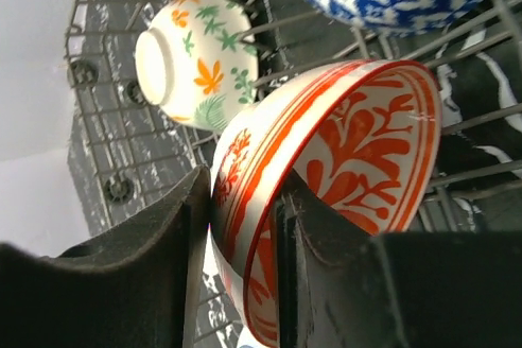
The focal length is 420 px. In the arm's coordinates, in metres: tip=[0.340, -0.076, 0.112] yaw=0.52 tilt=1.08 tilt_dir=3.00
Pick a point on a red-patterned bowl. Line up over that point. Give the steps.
Red-patterned bowl: at (354, 125)
Where the gripper would land: (334, 146)
Error right in the picture ≈ 0.004 m
Error up in the picture ≈ 0.008 m
Picture right, in the arm's axes = (cos(yaw), sin(yaw)) = (cos(0.52), sin(0.52)) = (0.868, 0.497)
Picture up, in the arm's axes = (-sin(yaw), cos(yaw)) = (-0.497, 0.868)
Move = error right × picture right + error up × picture up = 0.004 × (0.868, 0.497) + 0.008 × (-0.497, 0.868) = (-0.001, 0.009) m
New position = tip + move = (0.340, -0.076) + (-0.001, 0.009) = (0.339, -0.067) m
Distance to move = √((-0.001)² + 0.009²) = 0.009 m
Lined up already (within 0.02 m)? 0.009 < 0.02, so yes
